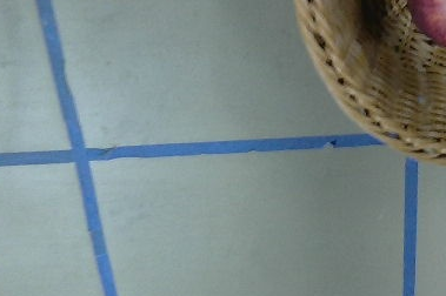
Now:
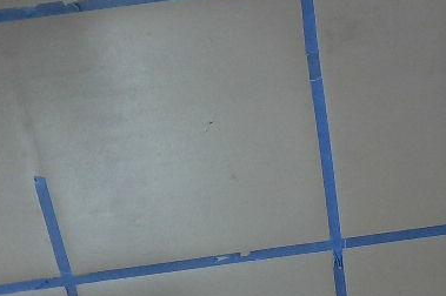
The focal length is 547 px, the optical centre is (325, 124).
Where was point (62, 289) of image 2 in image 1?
out of view
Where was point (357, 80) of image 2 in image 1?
[146, 258]
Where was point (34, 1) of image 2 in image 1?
out of view
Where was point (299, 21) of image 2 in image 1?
[78, 199]
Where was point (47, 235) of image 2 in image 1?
out of view
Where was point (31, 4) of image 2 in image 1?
out of view
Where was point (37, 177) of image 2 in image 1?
out of view
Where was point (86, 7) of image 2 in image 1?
out of view
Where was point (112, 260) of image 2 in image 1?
out of view
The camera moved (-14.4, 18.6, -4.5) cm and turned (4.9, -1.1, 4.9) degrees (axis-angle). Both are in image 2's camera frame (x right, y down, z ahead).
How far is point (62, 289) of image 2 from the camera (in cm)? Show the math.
Match in image 1: out of view, so can't triangulate
Depth by eye ~ 49.2 cm
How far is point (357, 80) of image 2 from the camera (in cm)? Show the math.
Match in image 1: (146, 258)
Lens distortion: small
With the camera's turn undone = (146, 258) rotated by (-4.9, 1.1, -4.9) degrees = (167, 323)
Shift in y = 323 - 80 = 243 px
Pixels from centre = 323 - 124 = 199 px
Depth = (focal length * move down - pixels from centre * move ahead) / shift = (547 * 18.6 - 199 * (-4.5)) / 243 = (10174.2 - (-895.5)) / 243 = 11069.7 / 243 = 45.6 cm
